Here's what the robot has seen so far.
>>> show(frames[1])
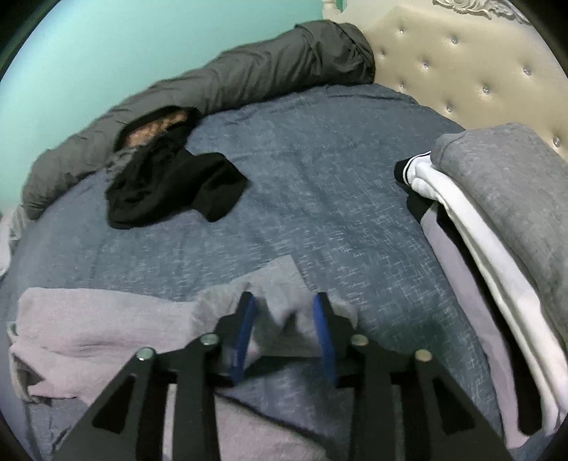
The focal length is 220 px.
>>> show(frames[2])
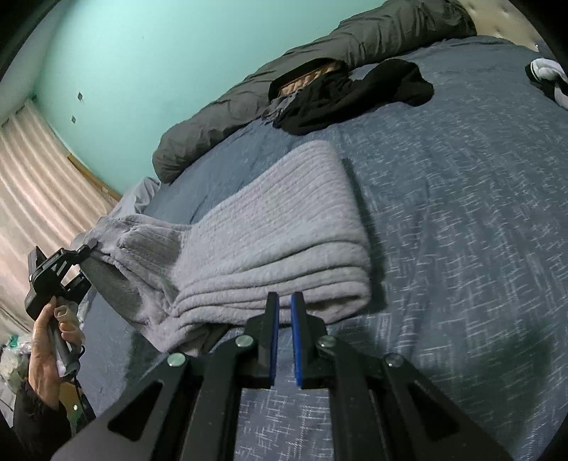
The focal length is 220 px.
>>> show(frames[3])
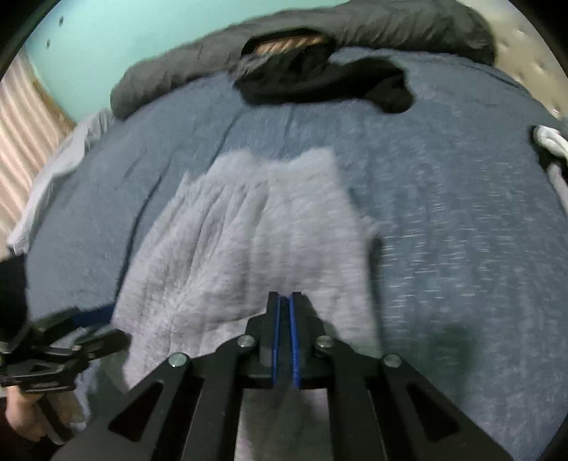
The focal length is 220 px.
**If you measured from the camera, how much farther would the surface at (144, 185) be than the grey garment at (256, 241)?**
Depth difference is 6.3 inches.

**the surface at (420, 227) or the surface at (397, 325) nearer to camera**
The nearer one is the surface at (397, 325).

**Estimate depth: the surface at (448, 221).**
Its depth is about 6.1 inches.

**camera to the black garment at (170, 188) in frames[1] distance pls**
About 12.2 inches from the camera.

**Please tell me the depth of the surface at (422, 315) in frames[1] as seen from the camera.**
It's about 7.0 inches away.

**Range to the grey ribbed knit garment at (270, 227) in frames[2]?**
The camera is 9.3 inches from the grey ribbed knit garment at (270, 227) in frames[2].

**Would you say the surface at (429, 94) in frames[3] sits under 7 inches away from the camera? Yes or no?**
No.

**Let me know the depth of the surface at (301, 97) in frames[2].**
The camera is 20.3 inches from the surface at (301, 97) in frames[2].

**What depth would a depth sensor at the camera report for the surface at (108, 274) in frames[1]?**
11.4 inches or so.

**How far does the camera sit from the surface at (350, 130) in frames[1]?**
Somewhere near 16.1 inches.

